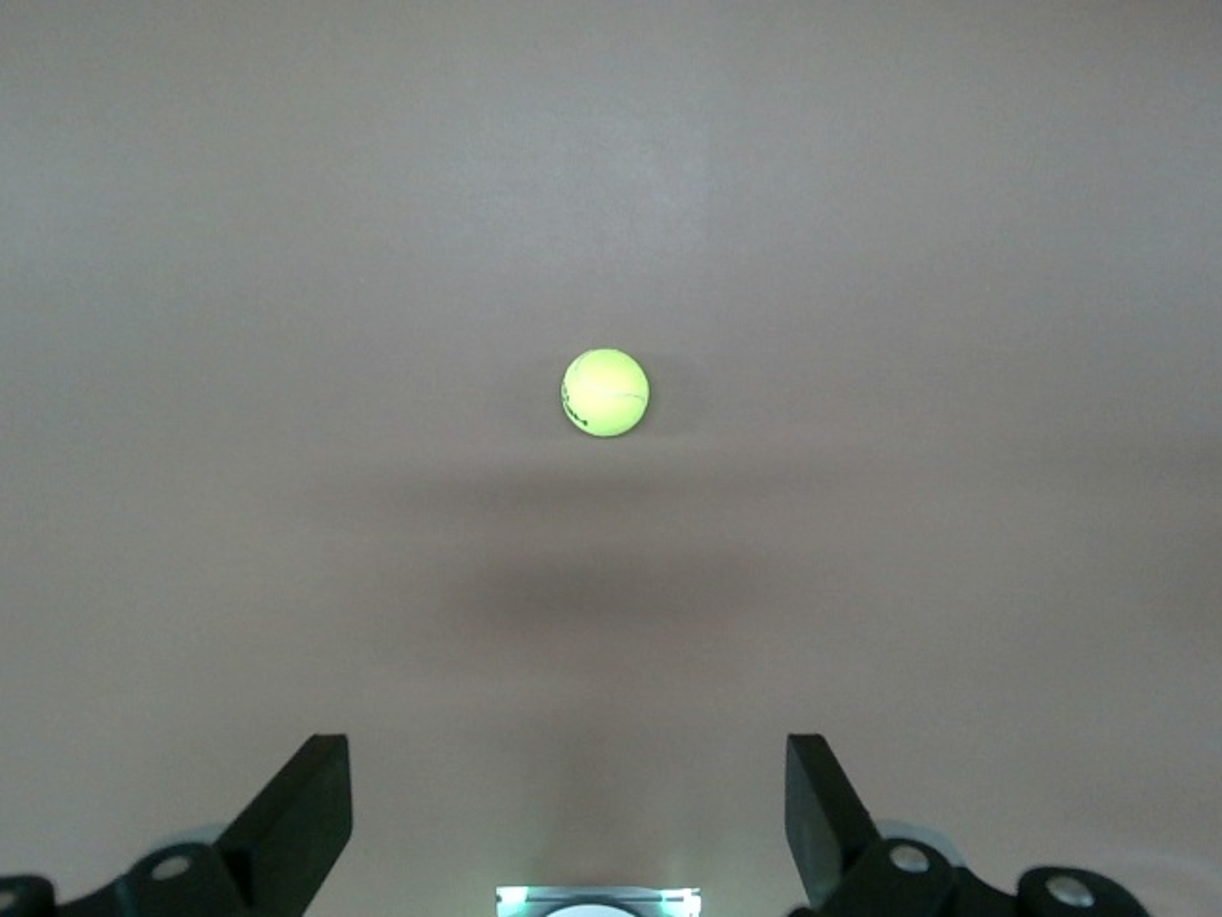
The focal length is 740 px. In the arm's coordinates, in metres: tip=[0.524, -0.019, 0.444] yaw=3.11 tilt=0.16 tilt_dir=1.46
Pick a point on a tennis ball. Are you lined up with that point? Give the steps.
Tennis ball: at (604, 390)
Where the gripper would land: (609, 418)
Error right in the image ≈ -0.003 m
Error up in the image ≈ 0.022 m
Image right, in the arm's axes = (cos(yaw), sin(yaw)) = (cos(3.11), sin(3.11)) = (-1.000, 0.032)
Image up, in the arm's axes = (-sin(yaw), cos(yaw)) = (-0.032, -1.000)
Move = error right * image right + error up * image up = -0.003 * (-1.000, 0.032) + 0.022 * (-0.032, -1.000) = (0.002, -0.022) m
New position = tip + move = (0.524, -0.019) + (0.002, -0.022) = (0.526, -0.041) m
Length of the move = sqrt(0.002^2 + (-0.022)^2) = 0.022 m
Lined up (within 0.02 m)? 0.022 >= 0.02, so no
